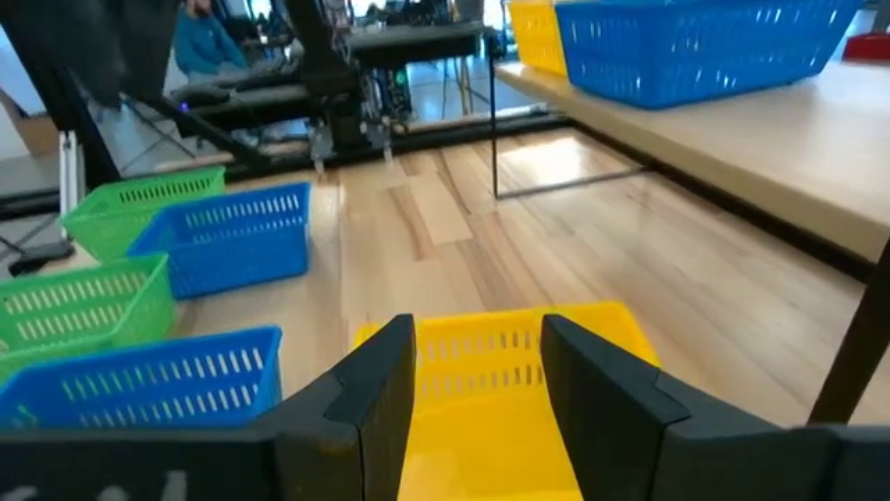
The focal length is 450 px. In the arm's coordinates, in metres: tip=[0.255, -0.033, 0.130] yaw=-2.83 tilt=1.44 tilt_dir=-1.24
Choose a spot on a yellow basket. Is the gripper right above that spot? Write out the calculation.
Yellow basket: at (487, 451)
Going straight down, the gripper lands: below the image
Error right in the image ~ -0.002 m
Error up in the image ~ 0.078 m
Image right, in the arm's axes = (cos(yaw), sin(yaw)) = (cos(-2.83), sin(-2.83)) = (-0.952, -0.307)
Image up, in the arm's axes = (-sin(yaw), cos(yaw)) = (0.307, -0.952)
Move = error right * image right + error up * image up = -0.002 * (-0.952, -0.307) + 0.078 * (0.307, -0.952) = (0.026, -0.074) m
New position = tip + move = (0.255, -0.033) + (0.026, -0.074) = (0.281, -0.107) m
Distance to move = sqrt(0.026**2 + (-0.074)**2) = 0.078 m
Lined up (within 0.02 m)? 0.078 >= 0.02, so no
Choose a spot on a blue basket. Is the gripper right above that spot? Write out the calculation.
Blue basket: at (260, 231)
Going straight down, the gripper lands: below the image
Error right in the image ~ -0.180 m
Error up in the image ~ 0.268 m
Image right, in the arm's axes = (cos(yaw), sin(yaw)) = (cos(-2.83), sin(-2.83)) = (-0.952, -0.307)
Image up, in the arm's axes = (-sin(yaw), cos(yaw)) = (0.307, -0.952)
Move = error right * image right + error up * image up = -0.180 * (-0.952, -0.307) + 0.268 * (0.307, -0.952) = (0.254, -0.200) m
New position = tip + move = (0.255, -0.033) + (0.254, -0.200) = (0.509, -0.233) m
Distance to move = sqrt(0.254**2 + (-0.200)**2) = 0.323 m
Lined up (within 0.02 m)? 0.323 >= 0.02, so no
